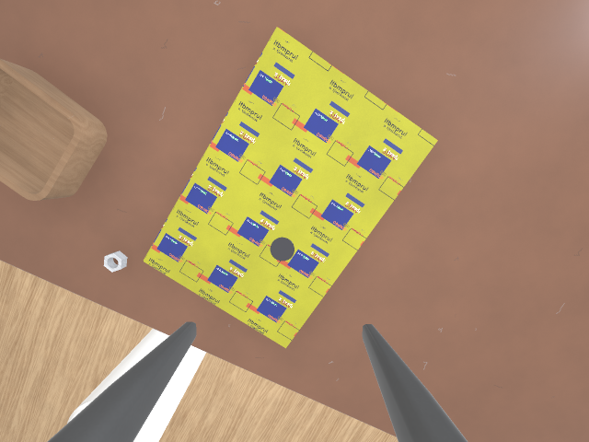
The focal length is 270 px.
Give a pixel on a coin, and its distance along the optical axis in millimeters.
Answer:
(282, 249), 236 millimeters

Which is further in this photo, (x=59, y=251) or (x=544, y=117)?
(x=59, y=251)

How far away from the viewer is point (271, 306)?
0.816 feet

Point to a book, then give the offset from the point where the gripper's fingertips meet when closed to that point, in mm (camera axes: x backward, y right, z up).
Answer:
(289,184), offset (-103, 3, 80)

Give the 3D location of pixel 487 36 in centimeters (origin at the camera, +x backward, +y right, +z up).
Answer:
(-21.6, 15.2, 14.5)

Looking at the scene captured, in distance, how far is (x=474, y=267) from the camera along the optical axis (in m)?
0.250

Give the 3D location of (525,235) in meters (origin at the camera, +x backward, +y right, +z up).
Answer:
(-0.243, 0.205, -0.013)

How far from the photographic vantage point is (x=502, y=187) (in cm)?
23.6

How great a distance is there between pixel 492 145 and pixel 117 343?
3.887ft

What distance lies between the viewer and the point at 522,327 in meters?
0.259

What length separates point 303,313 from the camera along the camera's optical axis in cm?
24.9

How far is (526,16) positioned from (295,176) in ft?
0.712

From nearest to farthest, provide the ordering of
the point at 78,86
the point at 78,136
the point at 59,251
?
the point at 78,136
the point at 78,86
the point at 59,251

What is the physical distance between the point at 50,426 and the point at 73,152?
1392 mm

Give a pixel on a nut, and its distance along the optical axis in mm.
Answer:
(112,264), 257 mm

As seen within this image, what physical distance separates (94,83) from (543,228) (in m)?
0.408

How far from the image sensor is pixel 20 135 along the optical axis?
239mm

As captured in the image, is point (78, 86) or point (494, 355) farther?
point (494, 355)

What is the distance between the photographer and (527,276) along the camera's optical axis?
0.250m

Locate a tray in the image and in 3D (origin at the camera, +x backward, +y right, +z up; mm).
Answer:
(43, 136), at (-238, -218, 73)

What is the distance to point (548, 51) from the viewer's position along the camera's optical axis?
0.216 meters
